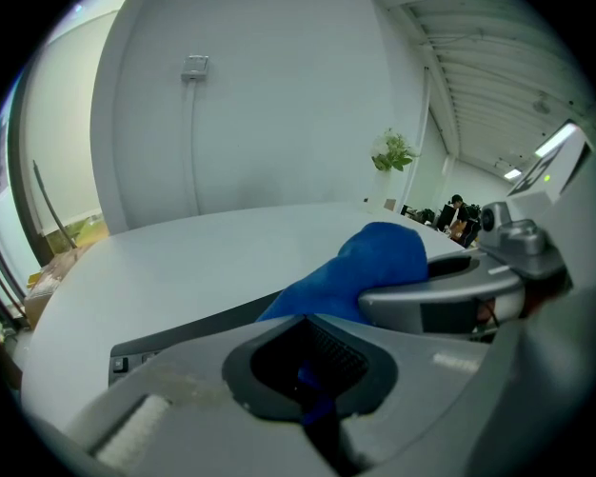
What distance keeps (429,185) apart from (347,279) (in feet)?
12.162

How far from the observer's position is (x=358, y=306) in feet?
0.352

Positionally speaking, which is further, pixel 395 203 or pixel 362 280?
pixel 395 203

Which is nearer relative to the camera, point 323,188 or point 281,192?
point 281,192

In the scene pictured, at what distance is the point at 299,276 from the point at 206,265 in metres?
0.149

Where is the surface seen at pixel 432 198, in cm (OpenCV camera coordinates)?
(347.6, -105.9, 280.4)

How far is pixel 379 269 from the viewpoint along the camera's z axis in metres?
0.108

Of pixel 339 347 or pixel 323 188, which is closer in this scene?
pixel 339 347

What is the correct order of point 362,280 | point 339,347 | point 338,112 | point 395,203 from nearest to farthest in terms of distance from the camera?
1. point 339,347
2. point 362,280
3. point 338,112
4. point 395,203

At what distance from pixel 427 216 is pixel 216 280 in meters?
4.243

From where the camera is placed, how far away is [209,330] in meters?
0.101

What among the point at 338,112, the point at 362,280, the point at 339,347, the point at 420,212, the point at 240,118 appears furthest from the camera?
the point at 420,212

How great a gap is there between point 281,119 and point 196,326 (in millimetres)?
670

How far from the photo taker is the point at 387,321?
2.98 inches

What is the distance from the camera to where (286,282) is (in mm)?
190

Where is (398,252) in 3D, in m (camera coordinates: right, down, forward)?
(0.085, 0.012, 0.106)

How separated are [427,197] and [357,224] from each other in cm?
359.2

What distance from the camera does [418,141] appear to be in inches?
42.43

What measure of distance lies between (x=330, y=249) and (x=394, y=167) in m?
0.396

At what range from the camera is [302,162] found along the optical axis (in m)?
0.614

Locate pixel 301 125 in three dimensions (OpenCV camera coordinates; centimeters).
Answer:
(1.1, -49.0, 52.7)

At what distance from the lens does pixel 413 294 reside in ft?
0.201

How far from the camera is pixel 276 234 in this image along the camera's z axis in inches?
12.20
